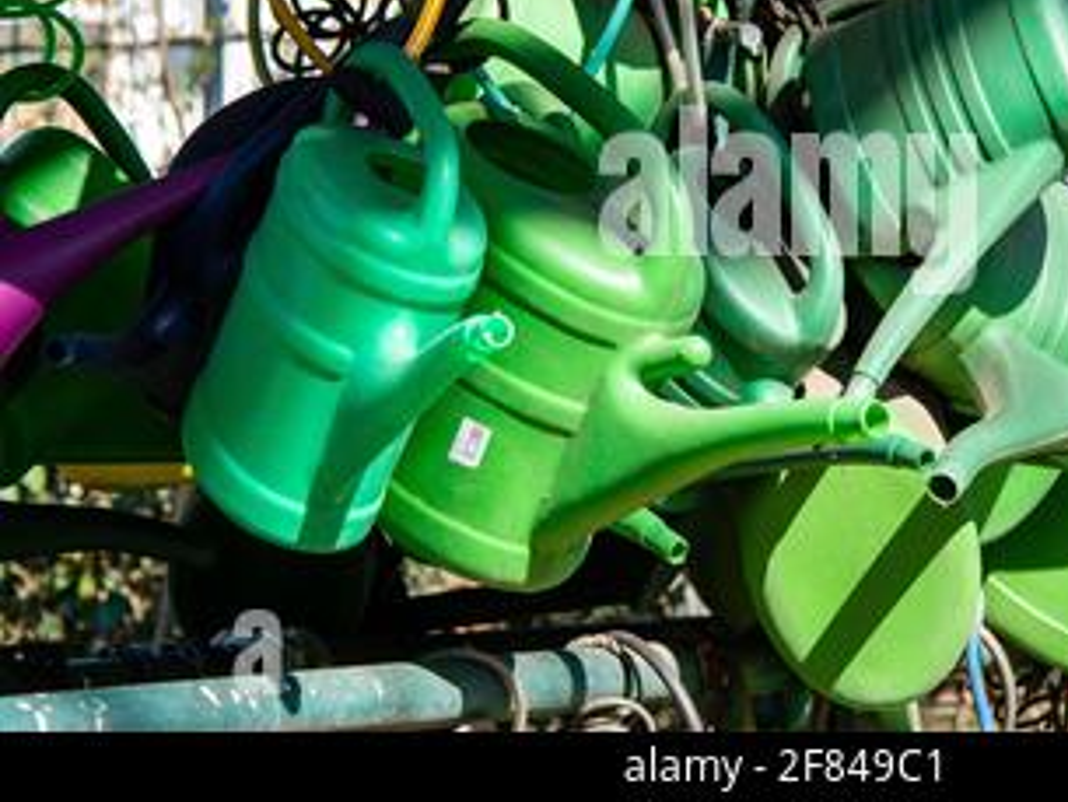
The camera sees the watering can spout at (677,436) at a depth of 3.2 metres.
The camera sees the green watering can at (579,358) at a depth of 3.3 metres.
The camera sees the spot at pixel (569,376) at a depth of 3.3 metres.
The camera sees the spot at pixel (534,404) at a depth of 3.3 metres.
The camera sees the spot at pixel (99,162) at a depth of 3.5 metres.
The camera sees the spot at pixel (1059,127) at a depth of 3.5 metres.
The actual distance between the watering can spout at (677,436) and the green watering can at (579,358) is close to 0.1 metres.
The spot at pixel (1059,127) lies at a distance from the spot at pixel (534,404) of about 0.5 metres.
